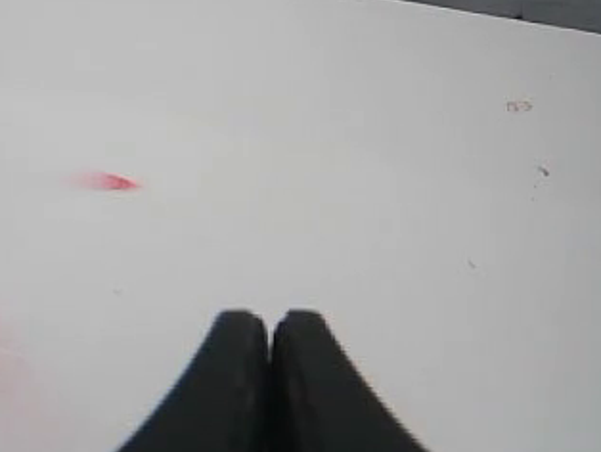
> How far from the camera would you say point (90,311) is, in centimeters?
38 centimeters
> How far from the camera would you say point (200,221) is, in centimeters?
44 centimeters
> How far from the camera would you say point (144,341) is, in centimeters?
37 centimeters
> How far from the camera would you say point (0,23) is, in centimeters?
57 centimeters
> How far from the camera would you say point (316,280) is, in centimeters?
41 centimeters
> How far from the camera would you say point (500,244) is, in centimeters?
45 centimeters
